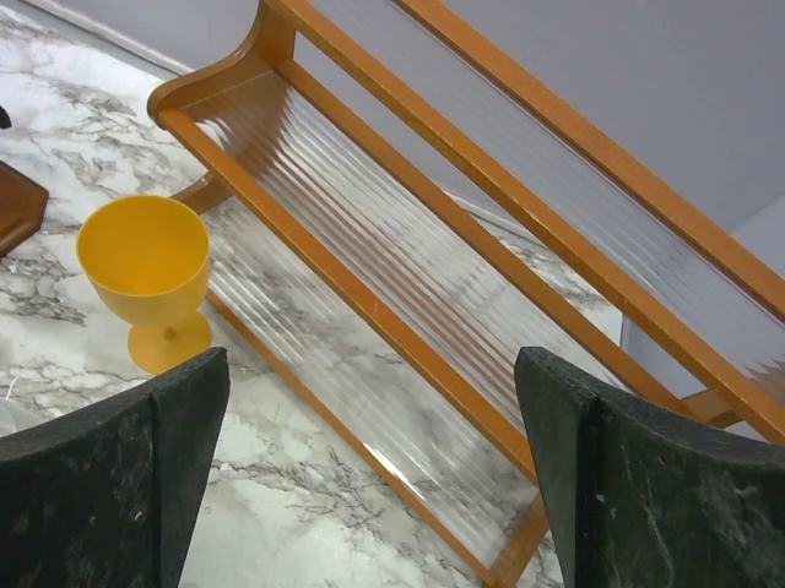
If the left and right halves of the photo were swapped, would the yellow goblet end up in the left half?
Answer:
No.
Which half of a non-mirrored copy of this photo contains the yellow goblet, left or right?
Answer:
Left.
